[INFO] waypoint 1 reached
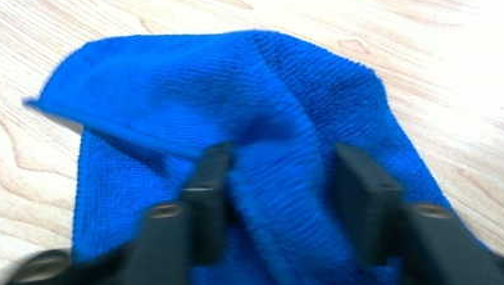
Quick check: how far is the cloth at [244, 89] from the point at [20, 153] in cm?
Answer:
Roughly 11.7 centimeters.
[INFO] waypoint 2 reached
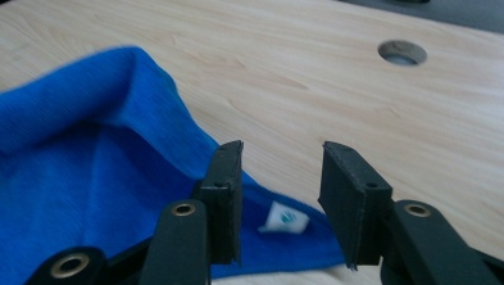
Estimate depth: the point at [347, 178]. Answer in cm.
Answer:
Roughly 7.9 centimeters.
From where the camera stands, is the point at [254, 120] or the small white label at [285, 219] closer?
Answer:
The small white label at [285, 219].
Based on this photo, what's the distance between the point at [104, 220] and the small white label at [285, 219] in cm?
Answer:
Roughly 11.8 centimeters.
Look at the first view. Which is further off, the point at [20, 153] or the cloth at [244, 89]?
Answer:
The point at [20, 153].
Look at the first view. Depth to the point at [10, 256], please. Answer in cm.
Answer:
Roughly 11.6 centimeters.
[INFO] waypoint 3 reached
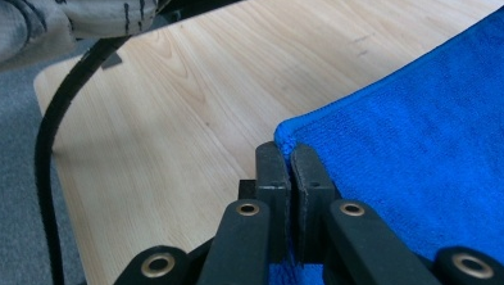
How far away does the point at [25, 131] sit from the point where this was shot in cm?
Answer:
Roughly 103.9 centimeters.
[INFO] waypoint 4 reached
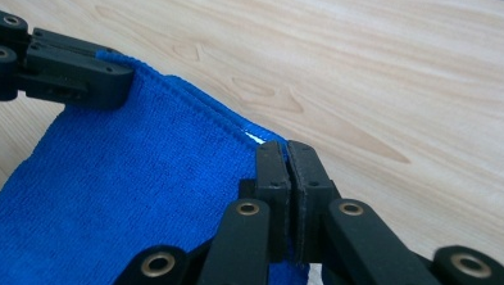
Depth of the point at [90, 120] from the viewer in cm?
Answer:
Roughly 14.5 centimeters.
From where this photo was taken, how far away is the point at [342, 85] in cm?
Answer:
Roughly 19.7 centimeters.
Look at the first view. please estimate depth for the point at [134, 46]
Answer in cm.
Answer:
Roughly 15.5 centimeters.
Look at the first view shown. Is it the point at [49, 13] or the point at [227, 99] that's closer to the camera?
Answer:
The point at [227, 99].
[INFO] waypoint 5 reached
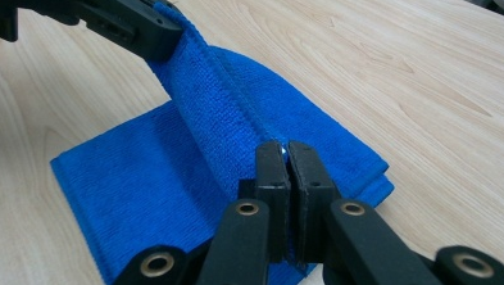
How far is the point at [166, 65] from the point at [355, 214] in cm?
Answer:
Roughly 12.6 centimeters.
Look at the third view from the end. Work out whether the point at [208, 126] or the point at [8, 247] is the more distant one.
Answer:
The point at [8, 247].
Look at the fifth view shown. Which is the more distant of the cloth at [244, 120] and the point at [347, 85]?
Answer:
The point at [347, 85].
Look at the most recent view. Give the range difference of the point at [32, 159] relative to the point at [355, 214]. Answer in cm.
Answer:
Roughly 12.8 centimeters.
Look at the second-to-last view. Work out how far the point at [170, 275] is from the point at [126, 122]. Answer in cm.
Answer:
Roughly 10.9 centimeters.
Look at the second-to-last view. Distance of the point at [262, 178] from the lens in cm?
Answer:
Roughly 7.5 centimeters.
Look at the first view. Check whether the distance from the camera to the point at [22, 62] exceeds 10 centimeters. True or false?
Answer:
True.
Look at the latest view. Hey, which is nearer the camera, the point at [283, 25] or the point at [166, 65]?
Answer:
The point at [166, 65].
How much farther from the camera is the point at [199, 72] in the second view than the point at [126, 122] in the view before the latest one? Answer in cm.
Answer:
14.9 centimeters.
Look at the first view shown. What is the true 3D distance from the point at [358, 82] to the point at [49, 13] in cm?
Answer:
Roughly 19.9 centimeters.
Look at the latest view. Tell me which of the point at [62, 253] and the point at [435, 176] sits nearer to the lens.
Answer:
The point at [62, 253].
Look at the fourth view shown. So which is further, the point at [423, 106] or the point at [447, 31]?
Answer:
The point at [447, 31].
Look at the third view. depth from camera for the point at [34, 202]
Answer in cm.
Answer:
Roughly 86.6 centimeters.
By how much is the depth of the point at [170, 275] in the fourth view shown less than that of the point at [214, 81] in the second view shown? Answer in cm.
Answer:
22.8 centimeters.
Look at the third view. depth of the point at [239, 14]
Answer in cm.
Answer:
Roughly 34.7 centimeters.
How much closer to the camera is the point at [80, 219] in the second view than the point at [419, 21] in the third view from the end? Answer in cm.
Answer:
14.2 centimeters.
